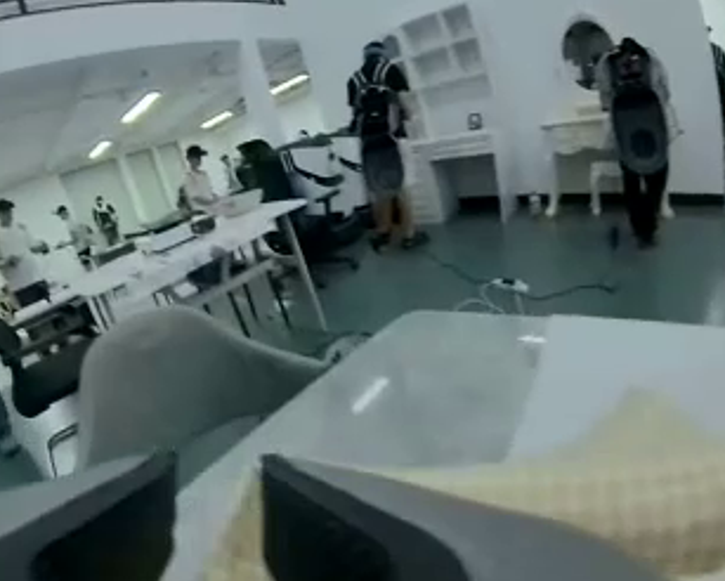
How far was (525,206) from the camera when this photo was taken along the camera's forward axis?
369.5 cm

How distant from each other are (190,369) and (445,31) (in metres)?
3.894

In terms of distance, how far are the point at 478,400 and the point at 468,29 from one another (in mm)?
3876

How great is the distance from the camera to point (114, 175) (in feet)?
13.548

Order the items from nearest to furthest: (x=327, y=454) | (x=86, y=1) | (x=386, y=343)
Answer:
1. (x=327, y=454)
2. (x=386, y=343)
3. (x=86, y=1)

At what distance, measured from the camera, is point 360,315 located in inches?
90.93

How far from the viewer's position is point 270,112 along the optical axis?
391.2 cm

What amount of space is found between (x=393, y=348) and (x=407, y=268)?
2.422m

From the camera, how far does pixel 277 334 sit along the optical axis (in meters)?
2.242

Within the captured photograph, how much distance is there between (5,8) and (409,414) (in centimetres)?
409.6

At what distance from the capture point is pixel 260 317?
2.501 metres

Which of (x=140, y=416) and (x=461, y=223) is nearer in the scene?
(x=140, y=416)

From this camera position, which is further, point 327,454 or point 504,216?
point 504,216

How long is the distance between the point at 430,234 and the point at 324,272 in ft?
3.590

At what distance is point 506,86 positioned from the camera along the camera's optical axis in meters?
3.327

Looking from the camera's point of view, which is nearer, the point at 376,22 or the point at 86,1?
the point at 86,1

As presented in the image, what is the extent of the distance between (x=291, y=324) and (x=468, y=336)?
195.4cm

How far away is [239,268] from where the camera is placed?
207.0cm

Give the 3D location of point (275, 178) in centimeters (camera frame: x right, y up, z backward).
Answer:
(-57.5, 79.0, -240.4)

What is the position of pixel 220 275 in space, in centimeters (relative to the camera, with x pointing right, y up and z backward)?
(-76.3, 8.5, -185.8)

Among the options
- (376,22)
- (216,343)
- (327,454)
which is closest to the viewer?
(327,454)

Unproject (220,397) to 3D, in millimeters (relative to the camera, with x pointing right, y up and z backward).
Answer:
(-267, -218, -654)

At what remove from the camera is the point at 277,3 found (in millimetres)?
3997
